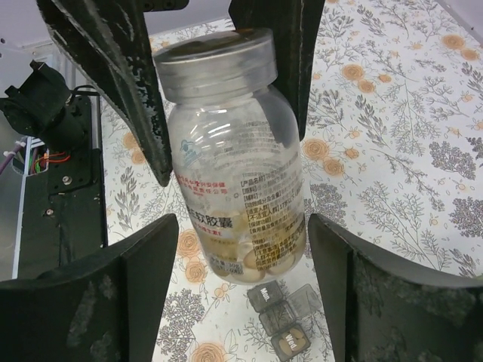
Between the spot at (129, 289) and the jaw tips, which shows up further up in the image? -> The jaw tips
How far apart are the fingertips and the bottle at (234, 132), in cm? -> Approximately 6.7cm
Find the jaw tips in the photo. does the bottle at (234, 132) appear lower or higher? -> Higher
